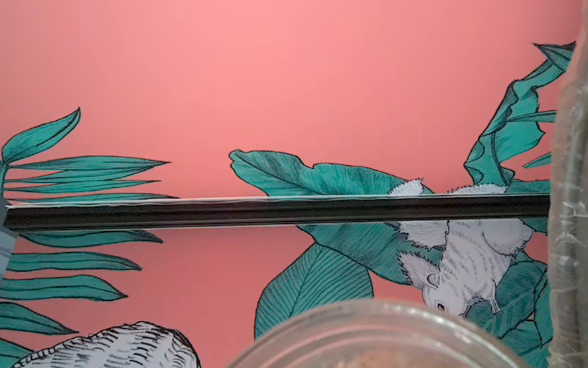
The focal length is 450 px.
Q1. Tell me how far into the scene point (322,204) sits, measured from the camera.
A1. 76 cm

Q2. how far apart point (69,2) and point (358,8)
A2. 26 cm

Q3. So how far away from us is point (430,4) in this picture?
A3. 38 cm

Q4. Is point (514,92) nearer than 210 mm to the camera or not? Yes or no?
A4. No

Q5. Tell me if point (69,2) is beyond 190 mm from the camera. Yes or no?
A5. Yes

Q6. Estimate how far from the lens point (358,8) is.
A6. 39 cm

